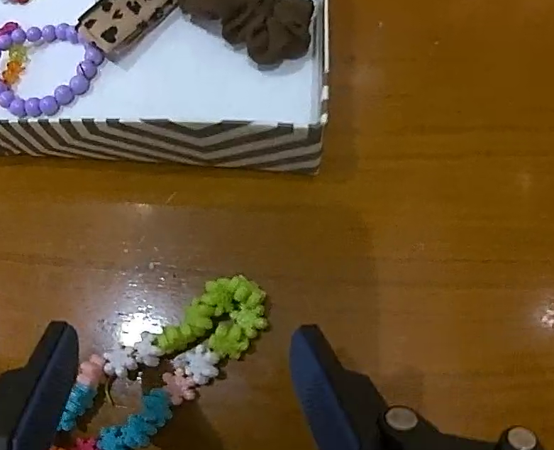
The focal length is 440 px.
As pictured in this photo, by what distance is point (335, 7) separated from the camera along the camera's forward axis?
20.9 cm

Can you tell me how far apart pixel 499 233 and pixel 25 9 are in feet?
0.961

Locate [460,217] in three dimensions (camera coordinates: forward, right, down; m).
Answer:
(0.166, 0.075, -0.003)

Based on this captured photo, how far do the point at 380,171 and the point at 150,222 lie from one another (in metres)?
0.096

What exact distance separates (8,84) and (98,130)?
0.098 metres

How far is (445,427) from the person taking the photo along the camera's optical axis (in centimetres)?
13.7

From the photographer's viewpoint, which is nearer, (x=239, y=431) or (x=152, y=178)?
(x=239, y=431)

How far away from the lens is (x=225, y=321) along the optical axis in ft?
0.486

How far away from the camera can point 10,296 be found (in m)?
0.157

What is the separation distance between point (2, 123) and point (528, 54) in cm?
26.1

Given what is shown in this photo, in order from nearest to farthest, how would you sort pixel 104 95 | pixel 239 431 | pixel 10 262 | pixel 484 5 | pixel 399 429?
pixel 399 429
pixel 239 431
pixel 10 262
pixel 104 95
pixel 484 5

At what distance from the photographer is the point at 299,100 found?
184 mm

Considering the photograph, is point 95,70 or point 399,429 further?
point 95,70

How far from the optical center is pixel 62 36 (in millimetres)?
202

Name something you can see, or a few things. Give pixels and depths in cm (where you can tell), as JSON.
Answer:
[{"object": "multicolour flower-bead bracelet", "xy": [157, 373]}, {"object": "purple bead bracelet", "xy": [44, 68]}, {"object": "striped tray", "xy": [86, 146], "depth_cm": 16.3}]

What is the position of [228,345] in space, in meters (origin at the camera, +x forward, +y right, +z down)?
(0.143, -0.016, 0.041)

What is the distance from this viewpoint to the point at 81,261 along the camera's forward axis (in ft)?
0.532

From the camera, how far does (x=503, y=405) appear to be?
0.455 ft
